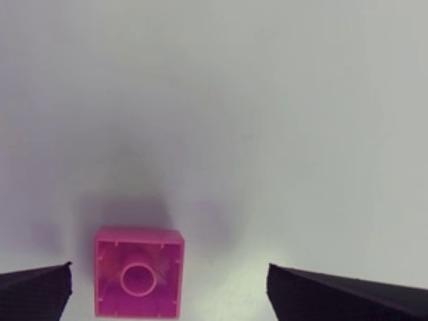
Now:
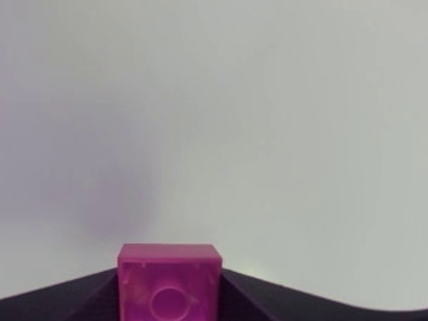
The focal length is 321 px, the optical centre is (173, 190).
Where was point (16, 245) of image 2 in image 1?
[0, 244]
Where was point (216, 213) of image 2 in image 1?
[234, 203]
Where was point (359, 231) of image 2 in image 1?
[395, 222]
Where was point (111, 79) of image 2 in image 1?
[106, 45]
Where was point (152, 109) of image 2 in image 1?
[155, 78]
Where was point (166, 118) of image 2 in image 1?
[173, 90]
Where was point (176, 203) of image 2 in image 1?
[186, 191]
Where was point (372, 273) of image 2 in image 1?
[406, 270]
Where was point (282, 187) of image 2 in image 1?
[312, 172]
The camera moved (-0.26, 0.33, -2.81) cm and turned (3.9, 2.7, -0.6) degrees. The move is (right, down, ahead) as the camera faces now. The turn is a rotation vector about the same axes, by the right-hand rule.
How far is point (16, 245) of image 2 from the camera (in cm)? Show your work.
Match in image 1: (0, 244)
Lens distortion: too large to triangulate
Estimated depth: about 14.8 cm
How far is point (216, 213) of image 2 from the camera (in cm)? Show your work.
Match in image 1: (234, 203)
Lens distortion: small
With the camera's turn undone = (234, 203) rotated by (-3.9, -2.7, 0.6) degrees = (218, 225)
Disparity in y = 225 - 213 = 12 px
Pixels from centre = 225 - 190 = 35 px
Depth = (focal length * move down - pixels from centre * move ahead) / disparity = (321 * 0.33 - 35 * (-2.81)) / 12 = (105.93 - (-98.35)) / 12 = 204.28 / 12 = 17.0 cm
